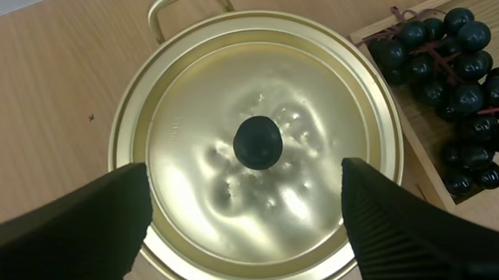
Query: Do you know how wide the black knob is?
Result: About 26 millimetres, judging by the image.
Query: Checking: how far is the black knob from my camera right now?
Result: Estimated at 173 millimetres.
Query: Could you estimate how far the round gold metal lid is from the camera?
Result: Close to 188 millimetres.
